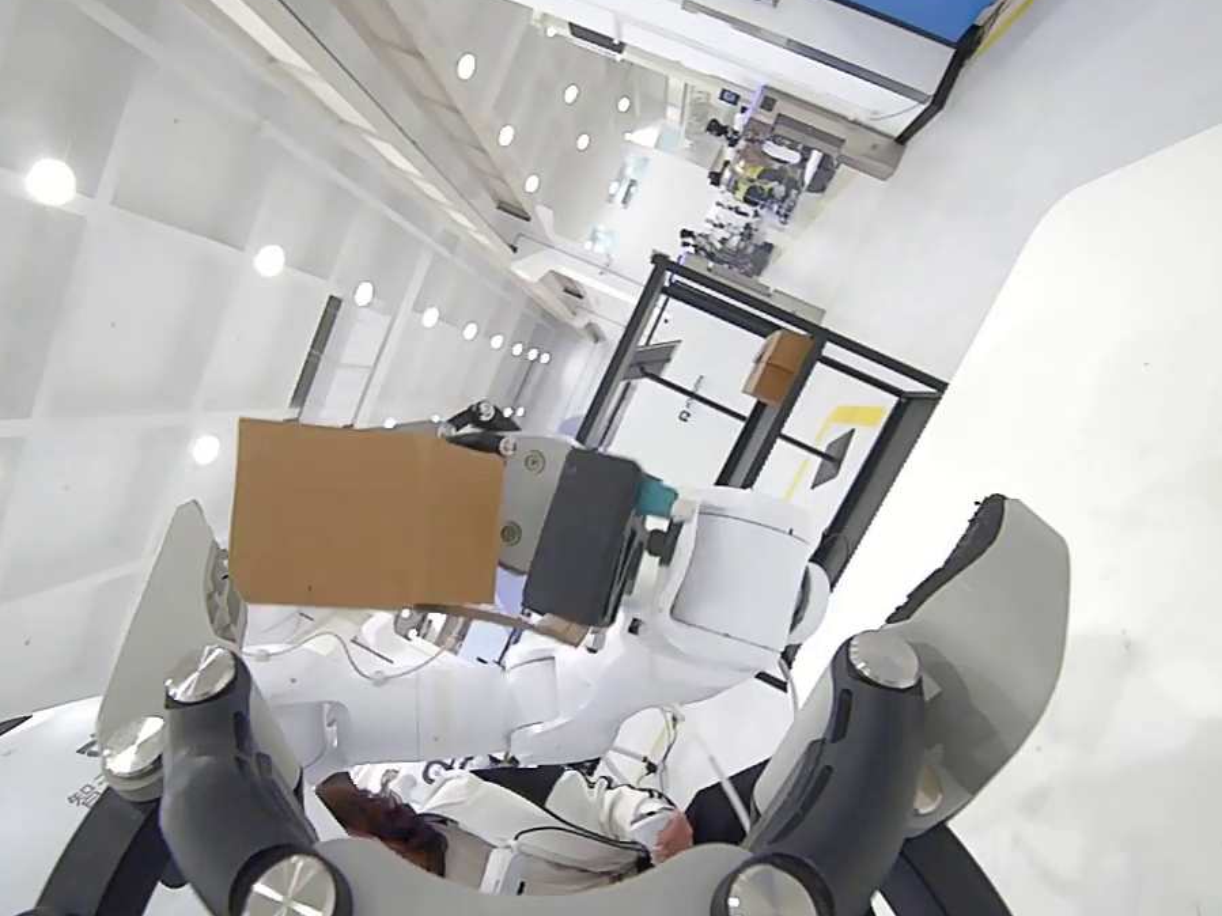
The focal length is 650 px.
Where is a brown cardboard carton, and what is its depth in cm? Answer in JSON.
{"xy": [341, 514], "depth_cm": 28.1}
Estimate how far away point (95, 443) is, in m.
3.62
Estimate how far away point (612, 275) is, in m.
5.42
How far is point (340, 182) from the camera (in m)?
4.42
